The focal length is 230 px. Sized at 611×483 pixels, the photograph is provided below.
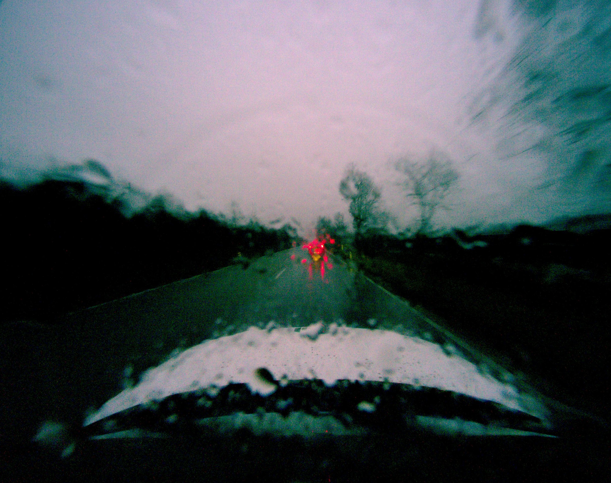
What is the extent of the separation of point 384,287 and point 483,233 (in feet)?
15.3

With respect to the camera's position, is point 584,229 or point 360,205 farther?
point 360,205

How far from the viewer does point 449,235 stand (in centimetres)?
1109

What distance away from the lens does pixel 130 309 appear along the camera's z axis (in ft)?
18.1

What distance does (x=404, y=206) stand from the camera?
16.1 meters

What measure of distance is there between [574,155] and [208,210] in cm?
2440

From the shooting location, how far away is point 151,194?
804 inches

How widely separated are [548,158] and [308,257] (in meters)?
16.9

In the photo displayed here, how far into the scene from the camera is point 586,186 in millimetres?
4682

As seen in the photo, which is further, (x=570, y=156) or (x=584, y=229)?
(x=570, y=156)

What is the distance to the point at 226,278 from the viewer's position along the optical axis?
9839mm

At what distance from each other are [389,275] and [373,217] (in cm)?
1870

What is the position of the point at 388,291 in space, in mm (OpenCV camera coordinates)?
(2429, 1555, 7058)

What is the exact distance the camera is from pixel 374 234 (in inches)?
1069

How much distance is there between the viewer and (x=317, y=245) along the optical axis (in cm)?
2136

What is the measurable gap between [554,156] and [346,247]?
44.0 feet

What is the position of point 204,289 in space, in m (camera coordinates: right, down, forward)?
(-3.50, 1.61, 7.62)

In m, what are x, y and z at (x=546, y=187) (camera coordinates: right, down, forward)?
(5.34, -1.17, 5.17)

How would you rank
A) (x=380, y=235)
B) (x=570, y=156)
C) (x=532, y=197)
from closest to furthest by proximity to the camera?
1. (x=570, y=156)
2. (x=532, y=197)
3. (x=380, y=235)

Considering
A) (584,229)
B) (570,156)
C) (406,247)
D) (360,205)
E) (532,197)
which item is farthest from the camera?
(360,205)

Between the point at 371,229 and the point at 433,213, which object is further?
the point at 371,229

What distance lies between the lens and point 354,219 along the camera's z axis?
94.1 ft

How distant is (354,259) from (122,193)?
1648 cm
